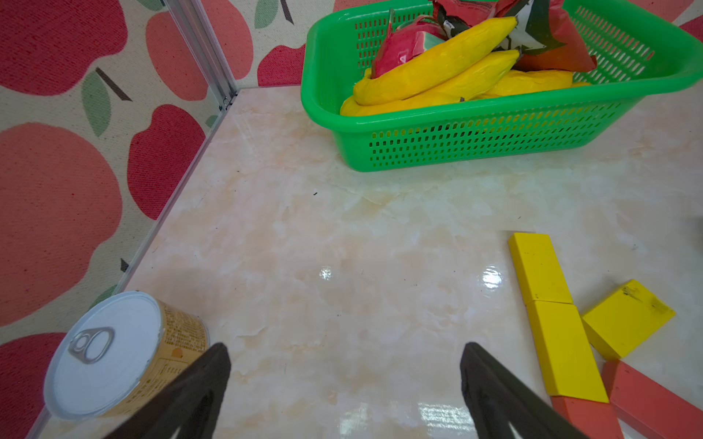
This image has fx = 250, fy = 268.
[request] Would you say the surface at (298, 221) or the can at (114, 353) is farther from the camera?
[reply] The surface at (298, 221).
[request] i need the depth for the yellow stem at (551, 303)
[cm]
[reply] 20 centimetres.
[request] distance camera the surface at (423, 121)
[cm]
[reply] 22 centimetres.
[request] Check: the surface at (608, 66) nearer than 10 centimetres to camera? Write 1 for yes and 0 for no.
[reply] 0
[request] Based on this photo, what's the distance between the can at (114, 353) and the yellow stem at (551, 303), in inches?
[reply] 13 inches.
